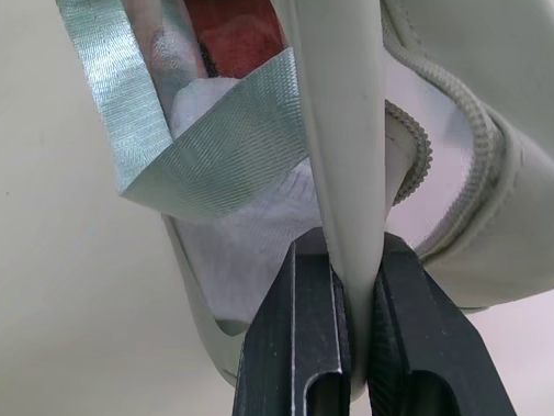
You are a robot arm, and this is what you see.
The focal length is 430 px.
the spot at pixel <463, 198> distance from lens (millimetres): 85
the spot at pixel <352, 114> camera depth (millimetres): 67
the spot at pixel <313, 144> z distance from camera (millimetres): 69
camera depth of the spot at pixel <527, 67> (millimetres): 95
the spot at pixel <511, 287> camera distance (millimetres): 102
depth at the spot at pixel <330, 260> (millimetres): 71
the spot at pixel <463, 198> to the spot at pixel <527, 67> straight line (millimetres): 37
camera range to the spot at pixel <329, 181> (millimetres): 68
